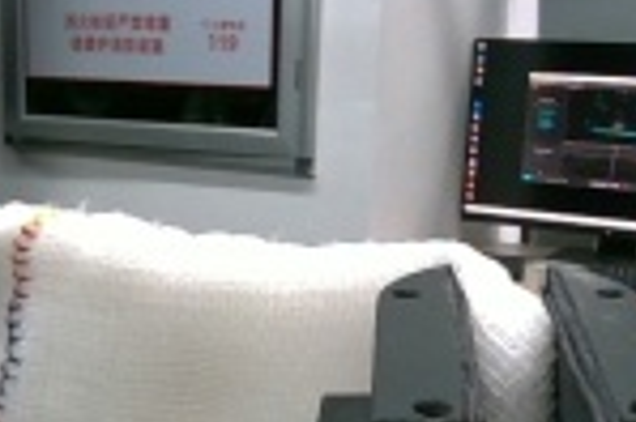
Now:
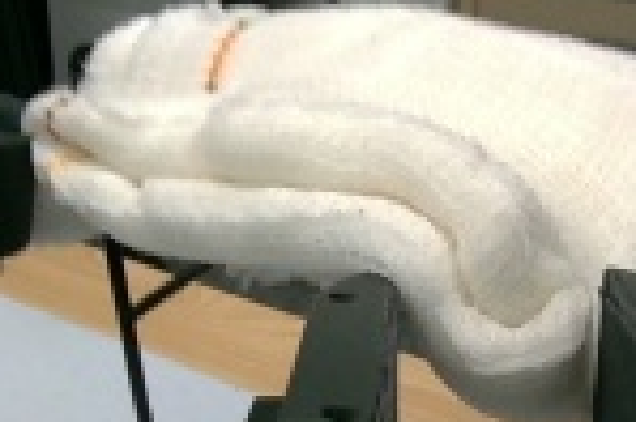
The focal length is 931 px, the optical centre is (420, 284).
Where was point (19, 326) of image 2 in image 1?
out of view
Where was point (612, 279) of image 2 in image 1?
moved
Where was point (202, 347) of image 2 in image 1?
out of view
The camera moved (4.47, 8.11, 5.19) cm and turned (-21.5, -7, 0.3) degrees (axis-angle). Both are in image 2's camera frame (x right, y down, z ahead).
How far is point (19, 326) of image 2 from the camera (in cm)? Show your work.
Match in image 1: out of view, so can't triangulate
Estimated depth ≈ 57.1 cm
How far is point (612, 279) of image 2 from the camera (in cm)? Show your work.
Match in image 1: it moved, so can't triangulate
Estimated depth ≈ 10.2 cm
